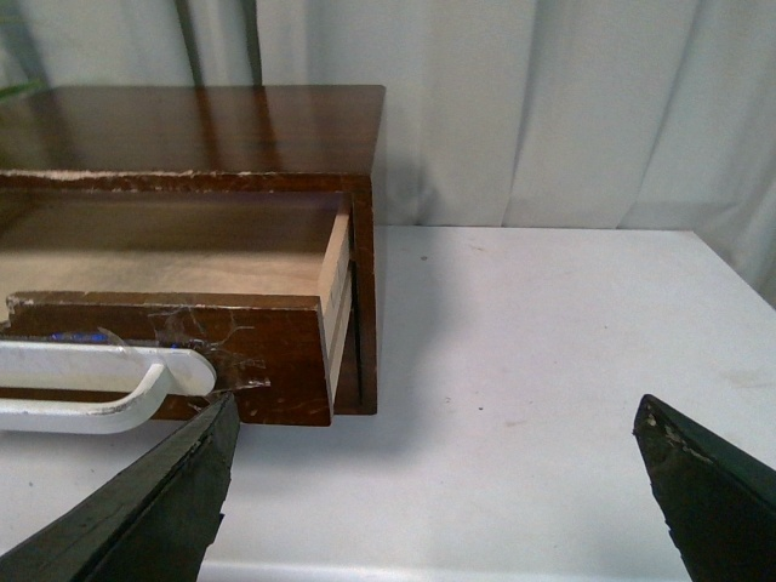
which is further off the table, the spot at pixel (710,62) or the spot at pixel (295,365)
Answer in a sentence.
The spot at pixel (710,62) is higher.
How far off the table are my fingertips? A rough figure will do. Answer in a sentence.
The tips are 24 centimetres up.
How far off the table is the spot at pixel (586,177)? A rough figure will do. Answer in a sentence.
Its height is 8 centimetres.
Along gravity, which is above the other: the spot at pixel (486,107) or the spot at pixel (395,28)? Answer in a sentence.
It's the spot at pixel (395,28).
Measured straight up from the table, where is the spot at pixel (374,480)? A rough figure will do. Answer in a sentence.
It's 0 centimetres up.
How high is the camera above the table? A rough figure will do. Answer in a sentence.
It's 31 centimetres up.
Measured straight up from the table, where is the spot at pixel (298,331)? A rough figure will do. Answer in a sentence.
Its height is 18 centimetres.
